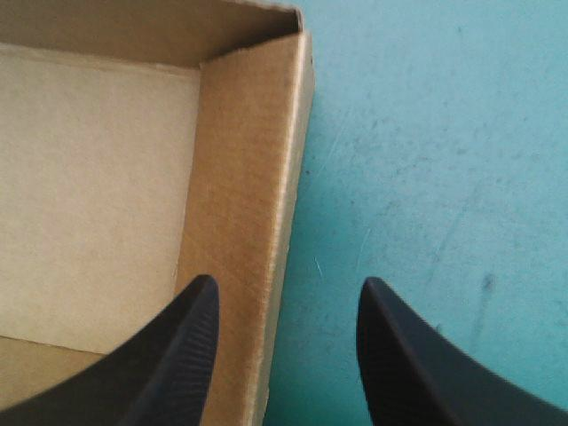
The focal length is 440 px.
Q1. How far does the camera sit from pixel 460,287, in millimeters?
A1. 250

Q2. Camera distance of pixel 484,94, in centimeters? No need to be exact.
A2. 25

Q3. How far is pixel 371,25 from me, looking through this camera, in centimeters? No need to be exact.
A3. 25

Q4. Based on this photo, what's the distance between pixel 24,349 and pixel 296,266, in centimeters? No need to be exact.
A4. 17

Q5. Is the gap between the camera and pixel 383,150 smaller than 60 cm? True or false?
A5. true

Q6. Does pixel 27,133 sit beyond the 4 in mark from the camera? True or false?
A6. true

